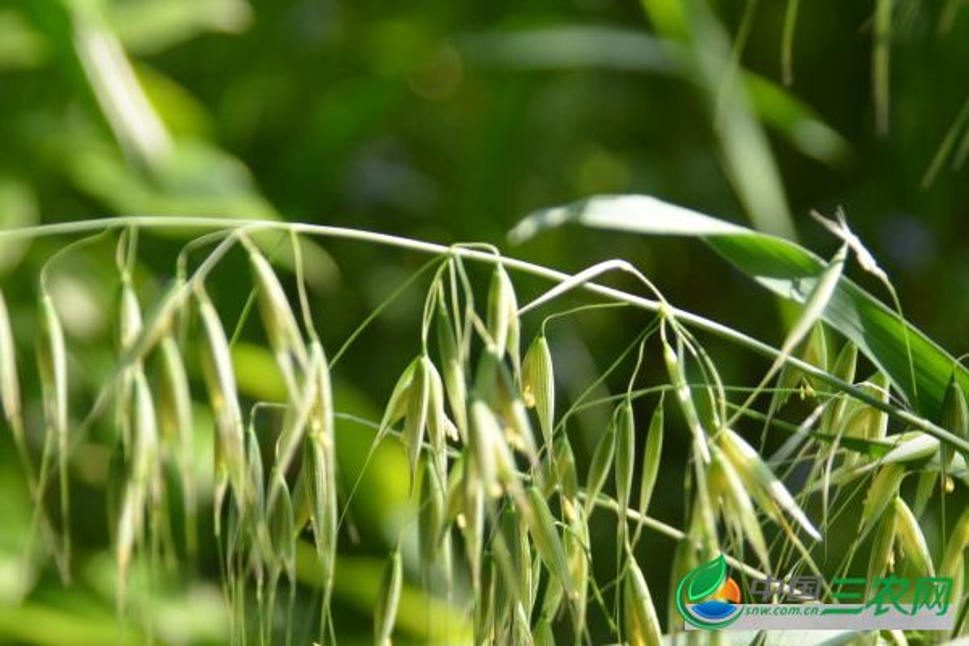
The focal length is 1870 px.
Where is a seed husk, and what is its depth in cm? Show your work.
Location: (54, 394)
Edge pixels: (44, 291), (67, 553)
Apparent size = sqrt((67 - 44)**2 + (553 - 291)**2) = 263 px
Real size ~ 4.3 cm
Distance from the camera = focal length * real size / apparent size = 1870 * 4.3 / 263 = 30.6 cm
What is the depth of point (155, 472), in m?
0.293
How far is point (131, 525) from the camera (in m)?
0.291
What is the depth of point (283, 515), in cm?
32.2
